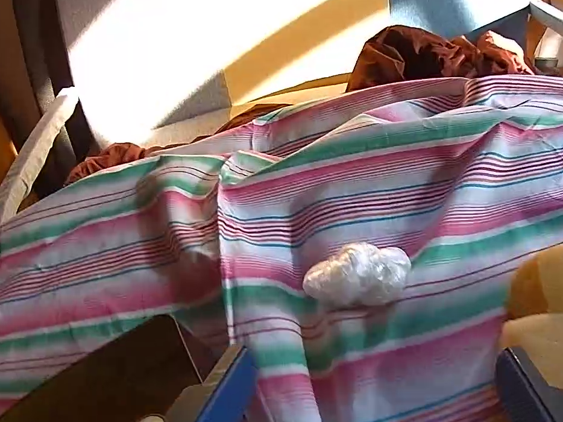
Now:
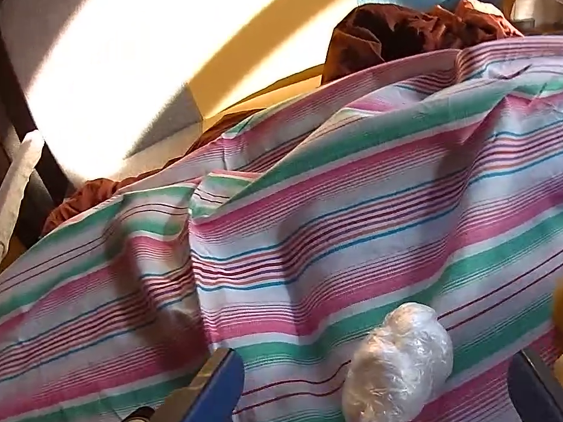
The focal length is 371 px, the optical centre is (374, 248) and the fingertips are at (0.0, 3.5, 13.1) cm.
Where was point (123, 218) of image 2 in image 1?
[158, 175]
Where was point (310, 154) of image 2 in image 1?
[328, 147]
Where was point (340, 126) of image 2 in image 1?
[356, 128]
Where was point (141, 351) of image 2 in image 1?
[158, 285]
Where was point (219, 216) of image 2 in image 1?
[244, 185]
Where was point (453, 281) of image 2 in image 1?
[426, 261]
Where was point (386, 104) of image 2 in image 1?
[398, 116]
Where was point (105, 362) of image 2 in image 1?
[121, 290]
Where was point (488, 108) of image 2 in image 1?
[482, 131]
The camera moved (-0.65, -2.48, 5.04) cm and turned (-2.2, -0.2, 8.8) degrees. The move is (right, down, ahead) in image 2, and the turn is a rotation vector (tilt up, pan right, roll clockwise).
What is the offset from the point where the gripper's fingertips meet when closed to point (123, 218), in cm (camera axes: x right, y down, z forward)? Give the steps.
In image 1: (158, 175)
Lens distortion: too large to triangulate
Depth ≈ 26.0 cm
Right of the camera ≈ -21.2 cm
Down from the camera ≈ -2.5 cm
From the fingertips = (right, down, depth) - fingertips = (-21.2, -2.5, 26.0) - (0.0, 3.5, 13.1) = (-21.2, -6.0, 12.9) cm
Between the fingers? no
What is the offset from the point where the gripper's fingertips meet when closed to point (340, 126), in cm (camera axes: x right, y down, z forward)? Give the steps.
In image 1: (356, 128)
Lens distortion: small
Without the rotation = (356, 128) rotated by (2.2, 0.2, -8.8) degrees = (338, 116)
Disparity in y = 116 - 126 = -10 px
Pixels from centre = 116 - 248 = -132 px
Depth = (focal length * move down - pixels from centre * move ahead) / disparity = (371 * (-2.48) - (-132) * 5.04) / (-10) = (-920.08 - (-665.28)) / (-10) = -254.8 / (-10) = 25.5 cm
Right of the camera ≈ -2.4 cm
Down from the camera ≈ -8.7 cm
From the fingertips = (right, down, depth) - fingertips = (-2.4, -8.7, 25.5) - (0.0, 3.5, 13.1) = (-2.4, -12.2, 12.4) cm
Between the fingers? no
